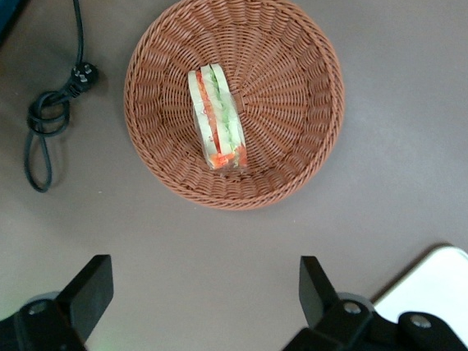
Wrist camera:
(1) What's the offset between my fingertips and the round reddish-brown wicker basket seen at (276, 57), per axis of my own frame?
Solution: The displacement from the fingertips to the round reddish-brown wicker basket seen at (276, 57) in the end-effector frame is 7.6 cm right, 14.4 cm up and 31.2 cm forward.
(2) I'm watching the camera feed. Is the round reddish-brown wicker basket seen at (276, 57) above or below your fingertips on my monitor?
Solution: The round reddish-brown wicker basket seen at (276, 57) appears above the fingertips in the image.
